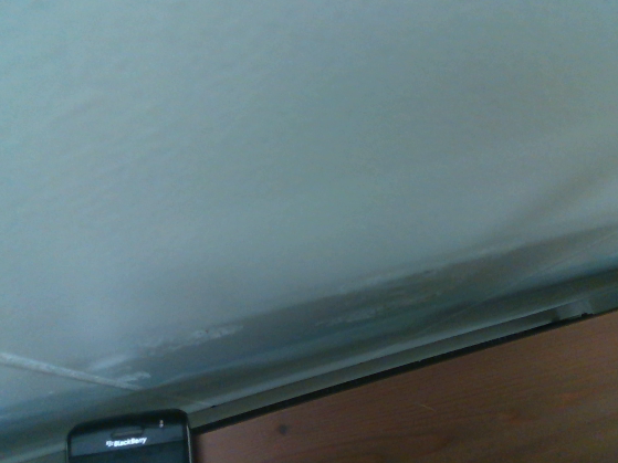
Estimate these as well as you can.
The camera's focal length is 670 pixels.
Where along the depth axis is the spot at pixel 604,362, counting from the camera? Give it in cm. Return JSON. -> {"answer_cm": 33}
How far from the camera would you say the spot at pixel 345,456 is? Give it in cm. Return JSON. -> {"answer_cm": 31}
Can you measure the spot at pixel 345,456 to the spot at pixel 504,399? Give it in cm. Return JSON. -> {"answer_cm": 8}
